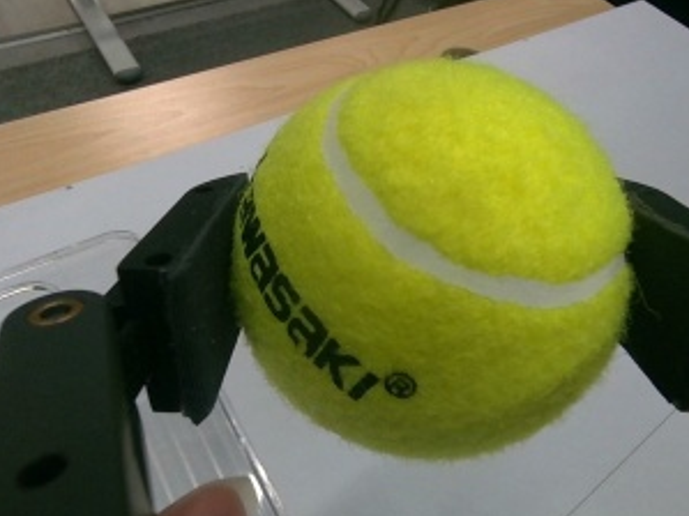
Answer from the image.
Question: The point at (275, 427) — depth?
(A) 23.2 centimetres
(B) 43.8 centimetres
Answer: (A) 23.2 centimetres

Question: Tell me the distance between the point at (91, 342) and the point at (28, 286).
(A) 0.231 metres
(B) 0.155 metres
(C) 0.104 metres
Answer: (A) 0.231 metres

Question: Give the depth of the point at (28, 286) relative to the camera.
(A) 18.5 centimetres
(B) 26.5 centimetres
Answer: (B) 26.5 centimetres

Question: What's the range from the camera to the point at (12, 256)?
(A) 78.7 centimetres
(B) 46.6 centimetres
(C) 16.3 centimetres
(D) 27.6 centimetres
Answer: (D) 27.6 centimetres

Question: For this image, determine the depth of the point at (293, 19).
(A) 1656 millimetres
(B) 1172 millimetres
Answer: (A) 1656 millimetres

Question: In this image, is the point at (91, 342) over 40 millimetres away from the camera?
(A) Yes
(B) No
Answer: (A) Yes

